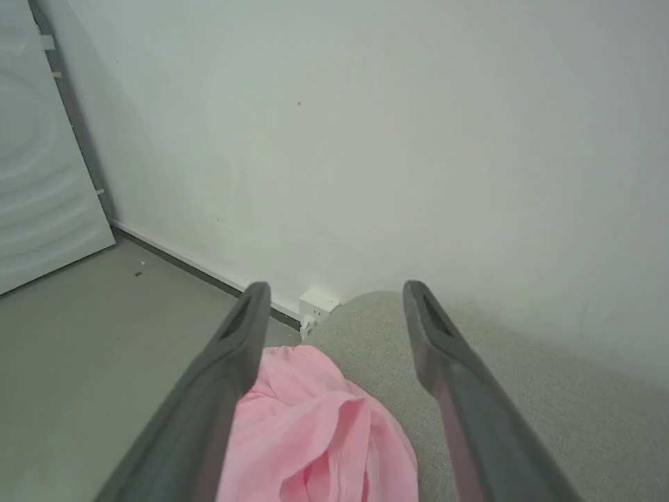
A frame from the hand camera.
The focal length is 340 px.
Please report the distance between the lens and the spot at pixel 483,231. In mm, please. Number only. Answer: 529
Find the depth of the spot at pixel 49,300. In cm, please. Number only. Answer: 95.1
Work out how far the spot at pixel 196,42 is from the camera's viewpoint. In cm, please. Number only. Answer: 66.4
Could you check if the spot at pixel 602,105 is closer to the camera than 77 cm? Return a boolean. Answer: True
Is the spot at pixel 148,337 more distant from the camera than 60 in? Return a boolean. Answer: False
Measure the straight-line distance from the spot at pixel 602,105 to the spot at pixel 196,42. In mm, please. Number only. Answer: 695
